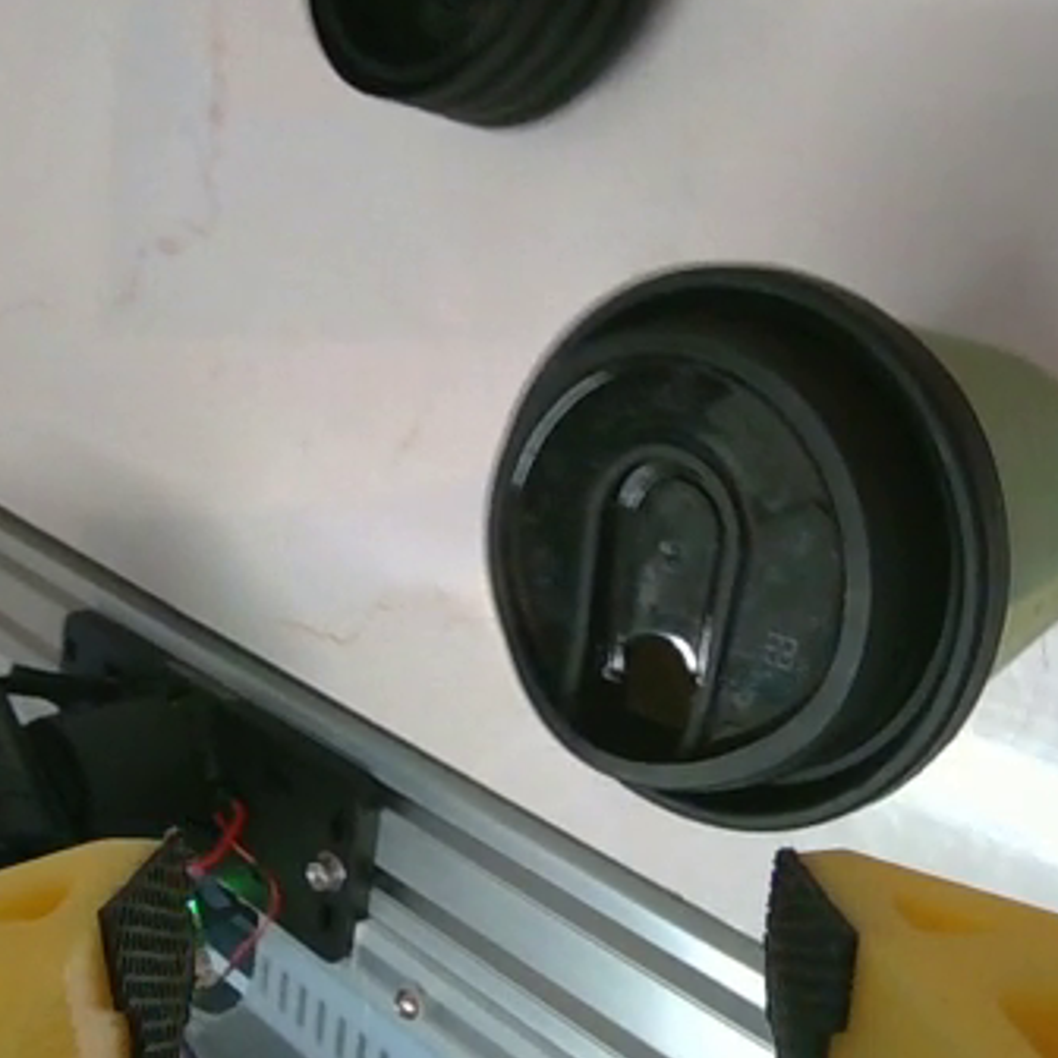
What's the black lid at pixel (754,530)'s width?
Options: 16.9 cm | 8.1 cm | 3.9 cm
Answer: 8.1 cm
